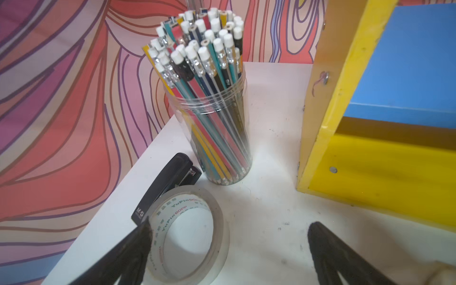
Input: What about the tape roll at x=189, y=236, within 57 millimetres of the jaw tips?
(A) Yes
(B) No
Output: (B)
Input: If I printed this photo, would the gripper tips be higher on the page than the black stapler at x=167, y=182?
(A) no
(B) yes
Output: (A)
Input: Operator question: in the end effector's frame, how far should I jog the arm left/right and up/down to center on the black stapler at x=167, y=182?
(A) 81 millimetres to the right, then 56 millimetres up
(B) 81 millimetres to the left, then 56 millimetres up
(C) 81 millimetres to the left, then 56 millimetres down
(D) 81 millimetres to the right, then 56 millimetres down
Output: (C)
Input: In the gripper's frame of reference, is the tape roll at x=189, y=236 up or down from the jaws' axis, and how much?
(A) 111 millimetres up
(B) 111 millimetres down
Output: (B)
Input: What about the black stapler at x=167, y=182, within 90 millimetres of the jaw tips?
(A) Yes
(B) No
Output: (B)
